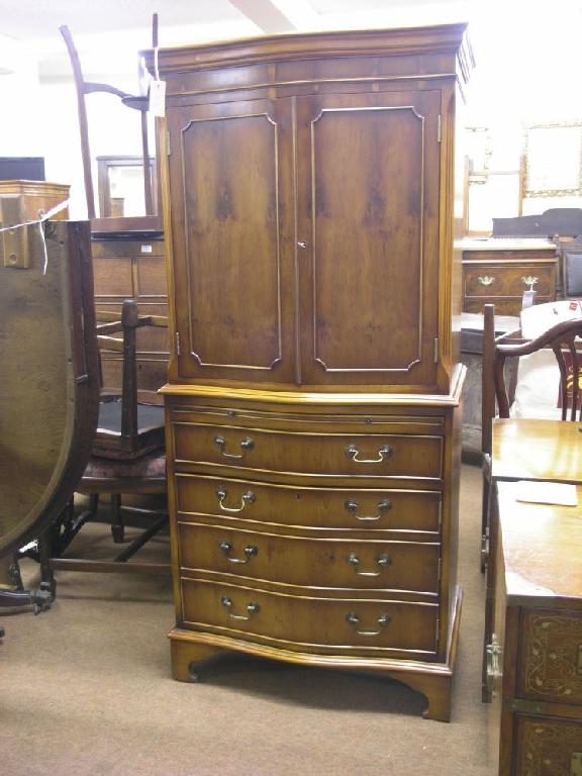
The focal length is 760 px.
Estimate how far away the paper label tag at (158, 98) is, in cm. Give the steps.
Endpoints: (157, 79), (157, 117)
Physical size ≈ 9.9 cm
Apparent size = 117 - 79 = 38 px
Depth = focal length * physical size / apparent size = 760 * 9.9 / 38 = 198.0 cm
